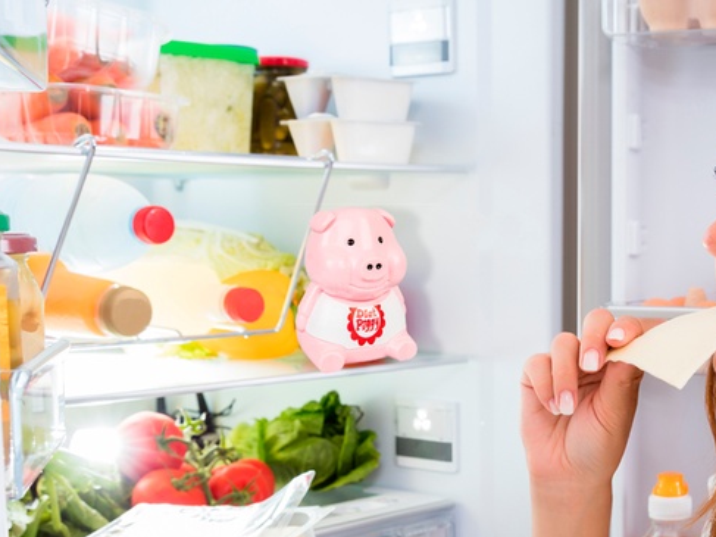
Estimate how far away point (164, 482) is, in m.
1.612
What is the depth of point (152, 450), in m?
1.690
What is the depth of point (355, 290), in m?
1.702
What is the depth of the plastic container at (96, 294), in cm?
139.4
